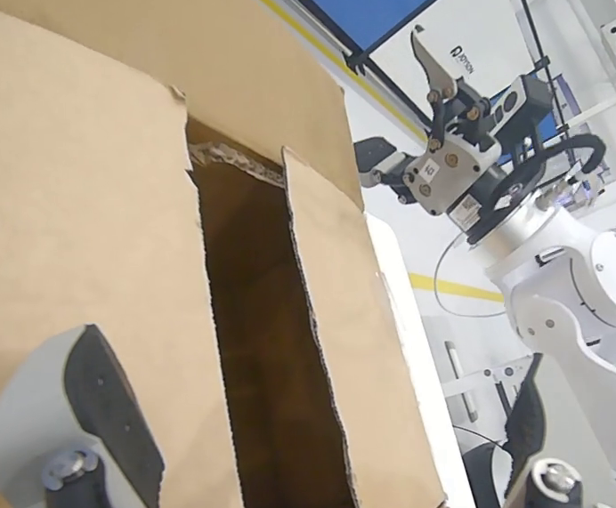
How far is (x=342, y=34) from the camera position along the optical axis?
9.846 ft

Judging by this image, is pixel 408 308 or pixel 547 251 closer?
pixel 547 251

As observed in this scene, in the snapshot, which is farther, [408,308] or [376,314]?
[408,308]

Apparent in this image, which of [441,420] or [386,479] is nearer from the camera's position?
[386,479]

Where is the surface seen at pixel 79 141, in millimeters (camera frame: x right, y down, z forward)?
(-87, -42, 172)

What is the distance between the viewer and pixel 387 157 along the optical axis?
41.3cm

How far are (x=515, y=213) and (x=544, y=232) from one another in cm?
2.6

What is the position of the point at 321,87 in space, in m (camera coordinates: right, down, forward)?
(0.012, -0.135, 0.378)

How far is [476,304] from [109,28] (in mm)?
3460

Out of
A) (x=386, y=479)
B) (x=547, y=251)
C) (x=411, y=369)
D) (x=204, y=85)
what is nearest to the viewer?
(x=386, y=479)

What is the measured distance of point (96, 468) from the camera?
7.1cm

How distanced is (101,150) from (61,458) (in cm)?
13.6

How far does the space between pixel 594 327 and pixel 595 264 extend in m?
0.047

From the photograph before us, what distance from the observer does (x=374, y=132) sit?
120.61 inches

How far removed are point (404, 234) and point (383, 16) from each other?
138.1 cm

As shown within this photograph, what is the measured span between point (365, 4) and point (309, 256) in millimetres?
2994

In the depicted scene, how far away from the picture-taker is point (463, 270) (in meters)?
3.465

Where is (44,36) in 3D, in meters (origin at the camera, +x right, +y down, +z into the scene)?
(-0.103, -0.084, 0.181)

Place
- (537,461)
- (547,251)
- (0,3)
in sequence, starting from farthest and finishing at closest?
(547,251) > (0,3) > (537,461)

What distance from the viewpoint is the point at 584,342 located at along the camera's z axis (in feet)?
0.959

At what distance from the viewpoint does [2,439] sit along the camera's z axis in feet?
0.240

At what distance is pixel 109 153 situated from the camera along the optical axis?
0.590 ft

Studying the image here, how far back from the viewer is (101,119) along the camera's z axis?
0.185m
